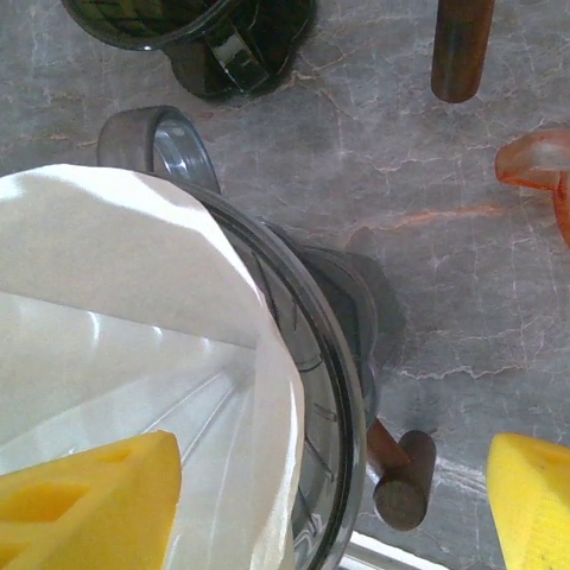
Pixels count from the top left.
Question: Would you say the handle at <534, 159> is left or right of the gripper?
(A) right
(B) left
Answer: A

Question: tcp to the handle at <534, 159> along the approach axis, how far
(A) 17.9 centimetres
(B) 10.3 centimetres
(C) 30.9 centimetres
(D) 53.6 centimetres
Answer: B

